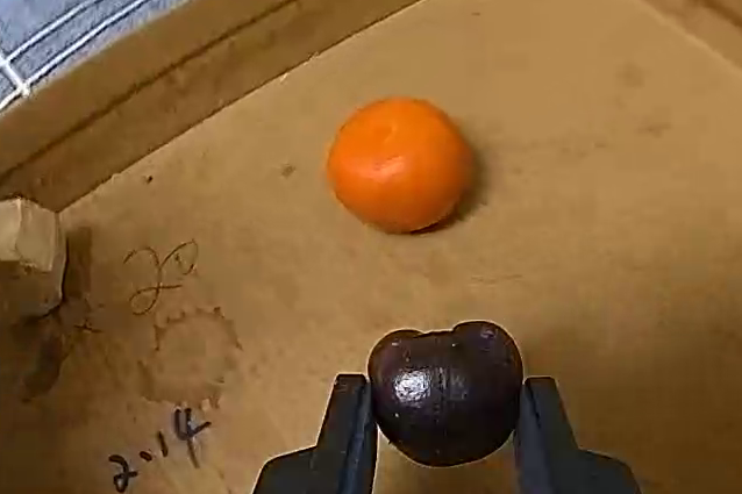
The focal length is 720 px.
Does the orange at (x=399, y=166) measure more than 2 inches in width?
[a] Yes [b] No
b
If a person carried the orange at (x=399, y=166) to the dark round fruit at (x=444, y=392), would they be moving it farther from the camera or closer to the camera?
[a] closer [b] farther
a
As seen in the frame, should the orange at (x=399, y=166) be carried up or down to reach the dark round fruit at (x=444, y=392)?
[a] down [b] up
a
